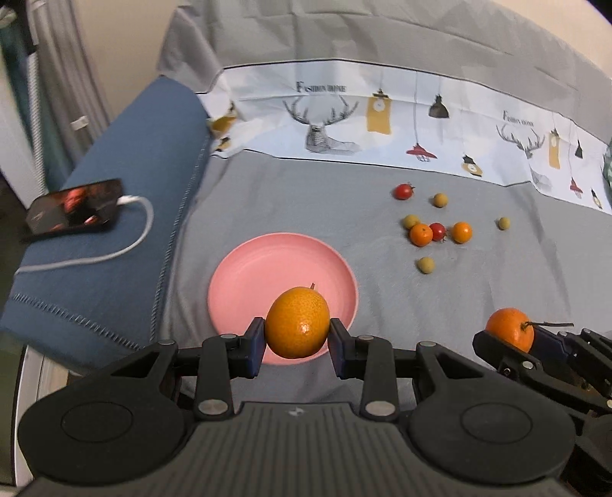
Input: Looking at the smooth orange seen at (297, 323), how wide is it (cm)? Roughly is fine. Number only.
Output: 3
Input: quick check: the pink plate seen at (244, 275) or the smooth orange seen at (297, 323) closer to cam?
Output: smooth orange
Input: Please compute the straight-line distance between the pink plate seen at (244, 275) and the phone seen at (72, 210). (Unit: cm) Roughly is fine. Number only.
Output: 26
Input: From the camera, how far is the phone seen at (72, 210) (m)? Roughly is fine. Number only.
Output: 0.26
